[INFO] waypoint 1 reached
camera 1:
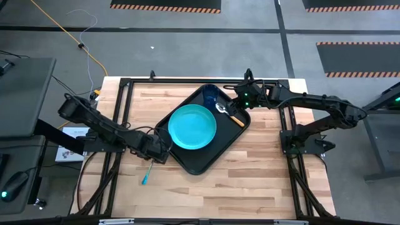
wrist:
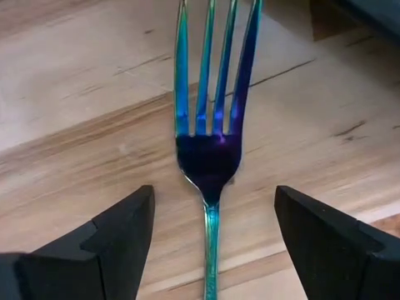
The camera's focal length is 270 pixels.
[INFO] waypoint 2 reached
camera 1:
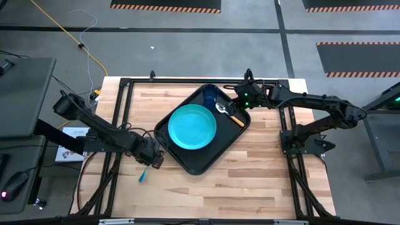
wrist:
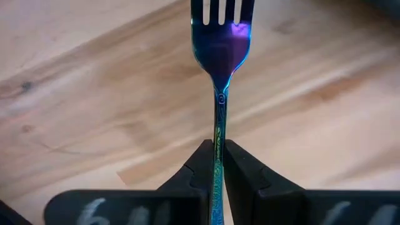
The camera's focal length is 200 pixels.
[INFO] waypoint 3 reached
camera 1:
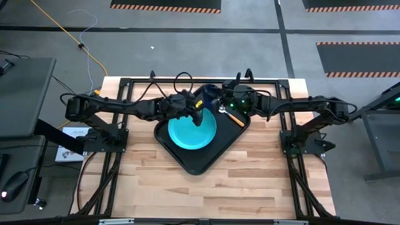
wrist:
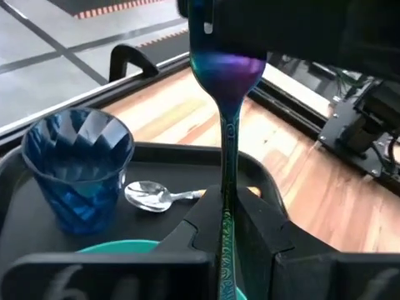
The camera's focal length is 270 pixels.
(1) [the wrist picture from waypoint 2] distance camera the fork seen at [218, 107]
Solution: 8.8 cm
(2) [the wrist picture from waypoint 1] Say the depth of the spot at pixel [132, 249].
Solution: 7.7 cm
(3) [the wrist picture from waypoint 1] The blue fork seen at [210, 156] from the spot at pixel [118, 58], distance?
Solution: 4.3 cm
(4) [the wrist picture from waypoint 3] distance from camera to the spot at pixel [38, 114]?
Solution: 37.8 cm
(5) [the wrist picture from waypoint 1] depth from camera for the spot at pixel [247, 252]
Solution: 11.8 cm
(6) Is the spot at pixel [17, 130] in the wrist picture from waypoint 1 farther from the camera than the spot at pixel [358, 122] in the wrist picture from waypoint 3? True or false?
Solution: False
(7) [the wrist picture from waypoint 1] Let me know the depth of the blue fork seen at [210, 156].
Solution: 9.4 cm
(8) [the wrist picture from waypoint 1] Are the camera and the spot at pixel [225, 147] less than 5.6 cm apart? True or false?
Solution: False
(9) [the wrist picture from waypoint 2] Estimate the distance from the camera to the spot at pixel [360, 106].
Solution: 14.7 cm
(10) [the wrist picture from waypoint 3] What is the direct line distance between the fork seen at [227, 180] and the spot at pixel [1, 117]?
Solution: 170.8 cm
